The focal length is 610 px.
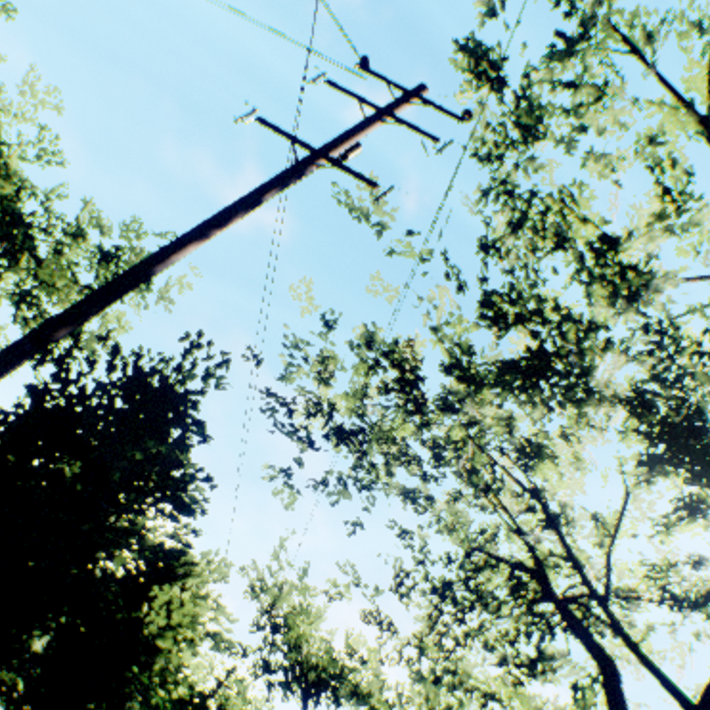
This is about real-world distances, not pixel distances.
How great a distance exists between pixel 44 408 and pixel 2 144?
65.7 feet

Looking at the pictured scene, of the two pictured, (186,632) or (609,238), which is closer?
(609,238)

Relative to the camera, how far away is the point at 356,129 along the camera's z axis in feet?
31.0

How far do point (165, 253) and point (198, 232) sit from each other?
53 centimetres

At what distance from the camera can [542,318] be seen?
8.60 meters

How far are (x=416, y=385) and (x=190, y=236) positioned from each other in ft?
18.5

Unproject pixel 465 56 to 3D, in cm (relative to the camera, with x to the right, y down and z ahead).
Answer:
(169, -465, 1092)

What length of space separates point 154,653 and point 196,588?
2714 millimetres

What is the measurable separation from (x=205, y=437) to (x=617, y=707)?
719 cm

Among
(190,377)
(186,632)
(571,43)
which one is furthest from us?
(186,632)

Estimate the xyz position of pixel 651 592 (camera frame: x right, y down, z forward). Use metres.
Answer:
(5.24, 4.29, 10.90)

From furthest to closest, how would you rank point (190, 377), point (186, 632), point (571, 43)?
point (186, 632)
point (571, 43)
point (190, 377)

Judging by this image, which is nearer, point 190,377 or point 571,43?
point 190,377

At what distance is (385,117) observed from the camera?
997 cm

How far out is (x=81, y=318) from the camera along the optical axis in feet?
19.8

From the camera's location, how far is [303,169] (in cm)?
856

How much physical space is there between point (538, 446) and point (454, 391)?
6.31 feet

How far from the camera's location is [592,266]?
10.2 m

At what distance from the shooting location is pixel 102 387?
749cm

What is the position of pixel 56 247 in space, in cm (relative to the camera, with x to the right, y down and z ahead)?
(-1212, -418, 2462)

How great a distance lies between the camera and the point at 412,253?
10056mm

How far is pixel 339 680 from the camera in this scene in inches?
1590
